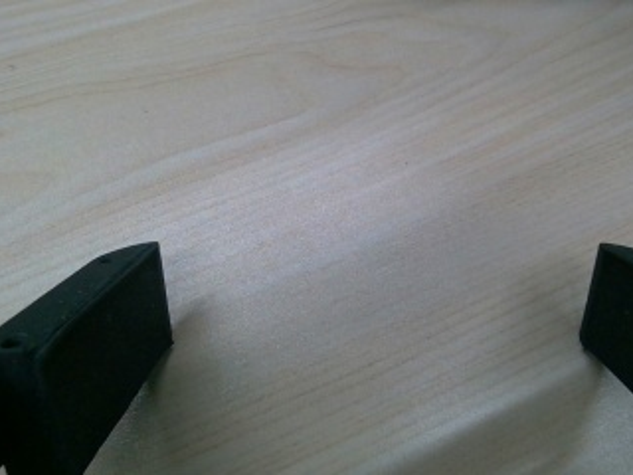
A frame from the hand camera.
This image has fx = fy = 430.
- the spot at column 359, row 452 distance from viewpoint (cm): 9.8
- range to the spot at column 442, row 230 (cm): 12.4
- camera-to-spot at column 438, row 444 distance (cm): 9.8
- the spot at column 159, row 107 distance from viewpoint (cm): 14.9
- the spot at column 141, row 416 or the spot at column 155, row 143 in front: spot at column 141, row 416
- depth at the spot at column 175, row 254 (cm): 12.3
